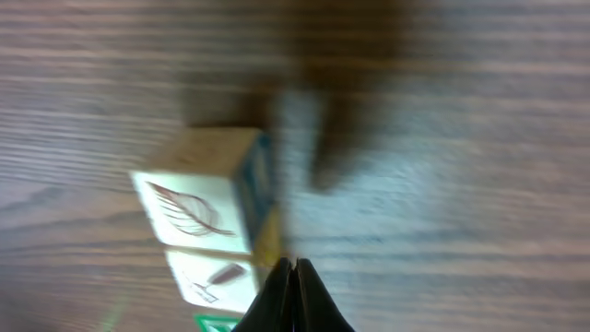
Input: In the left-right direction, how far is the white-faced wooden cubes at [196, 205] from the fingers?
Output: 1.0 in to the left
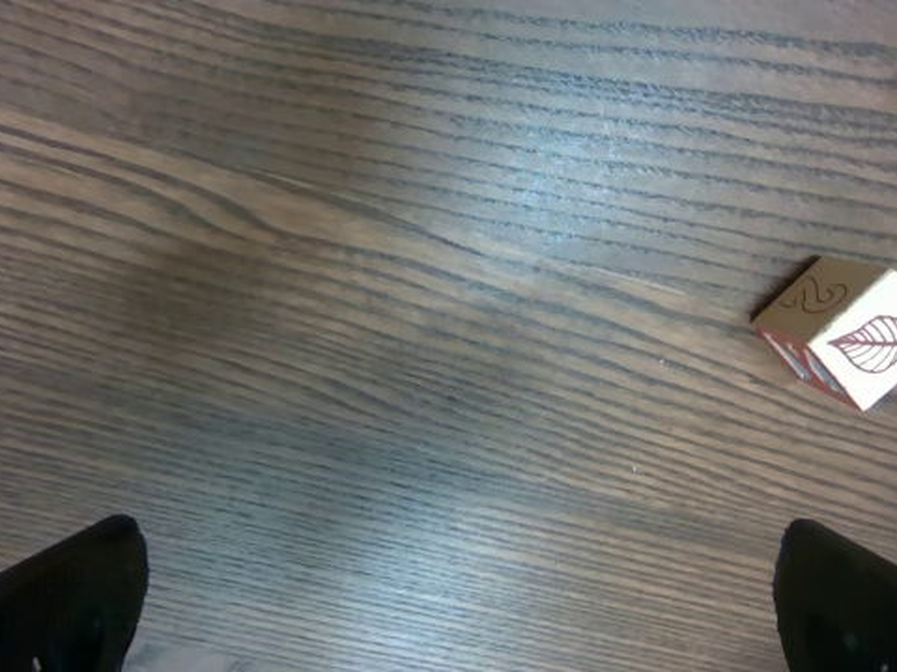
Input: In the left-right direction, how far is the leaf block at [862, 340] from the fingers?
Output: 4.5 in to the right
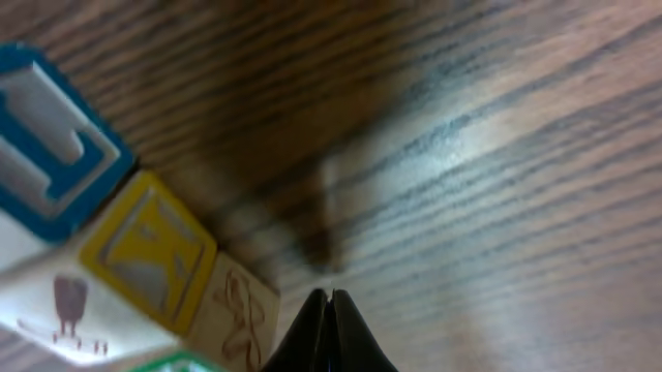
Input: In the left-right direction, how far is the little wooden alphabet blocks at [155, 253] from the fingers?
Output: 1.5 in to the left
